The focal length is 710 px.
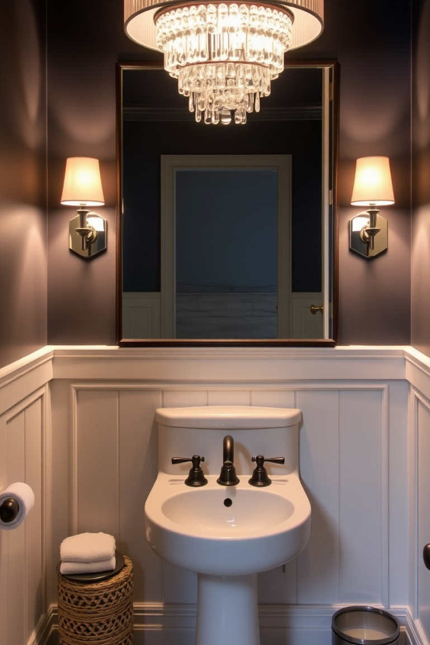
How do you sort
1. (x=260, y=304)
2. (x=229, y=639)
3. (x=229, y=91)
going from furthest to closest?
(x=260, y=304), (x=229, y=639), (x=229, y=91)

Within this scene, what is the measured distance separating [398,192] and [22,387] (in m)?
1.34

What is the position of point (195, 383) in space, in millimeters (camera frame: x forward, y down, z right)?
(2377, 205, -65)

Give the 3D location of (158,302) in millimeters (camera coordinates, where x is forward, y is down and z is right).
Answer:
(2358, -69, -186)

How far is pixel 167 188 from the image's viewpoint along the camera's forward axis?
7.66 feet

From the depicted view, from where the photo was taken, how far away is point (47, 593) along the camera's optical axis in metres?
2.40

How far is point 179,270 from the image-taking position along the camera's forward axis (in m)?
2.35

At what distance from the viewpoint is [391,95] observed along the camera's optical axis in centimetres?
230

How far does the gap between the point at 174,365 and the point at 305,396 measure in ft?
1.47

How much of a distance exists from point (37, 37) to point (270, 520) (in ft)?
5.44

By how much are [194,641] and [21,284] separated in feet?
4.29

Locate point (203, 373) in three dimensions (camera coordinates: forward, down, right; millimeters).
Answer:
(2364, 170, -37)

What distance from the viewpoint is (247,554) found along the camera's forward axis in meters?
1.79

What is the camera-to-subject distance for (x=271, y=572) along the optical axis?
2413mm

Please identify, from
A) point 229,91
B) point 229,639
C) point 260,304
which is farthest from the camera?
point 260,304

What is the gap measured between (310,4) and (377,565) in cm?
179

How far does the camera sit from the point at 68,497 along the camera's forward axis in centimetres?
243

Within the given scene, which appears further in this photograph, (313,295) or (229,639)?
(313,295)

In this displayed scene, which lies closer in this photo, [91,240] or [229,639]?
[229,639]

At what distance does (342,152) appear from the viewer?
2322 mm

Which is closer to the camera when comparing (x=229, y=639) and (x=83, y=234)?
(x=229, y=639)

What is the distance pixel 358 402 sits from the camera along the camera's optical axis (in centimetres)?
237

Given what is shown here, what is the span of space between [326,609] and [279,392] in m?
0.75
